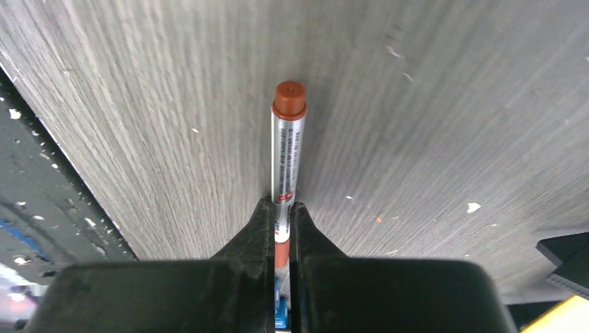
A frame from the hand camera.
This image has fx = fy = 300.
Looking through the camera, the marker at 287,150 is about 10.5 centimetres away.
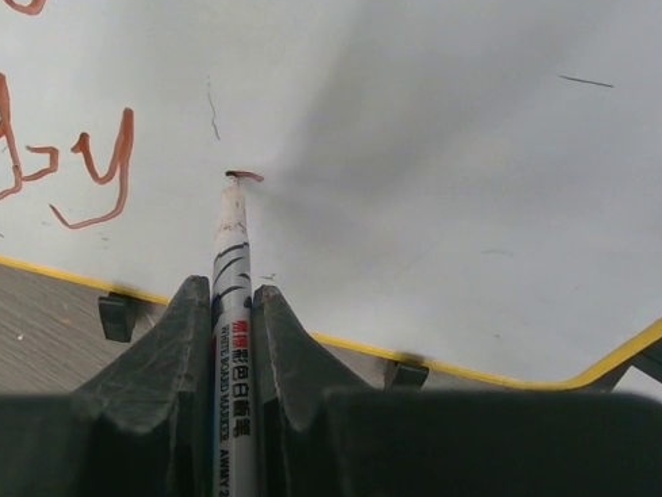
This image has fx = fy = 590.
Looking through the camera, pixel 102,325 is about 27.7 centimetres away.
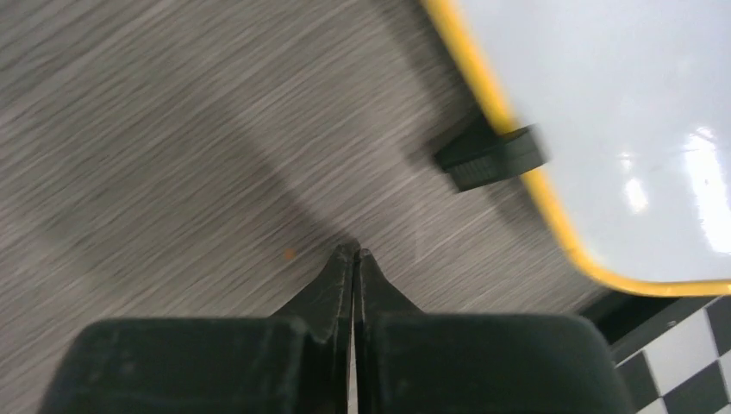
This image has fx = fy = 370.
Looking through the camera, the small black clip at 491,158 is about 12.7 centimetres away.
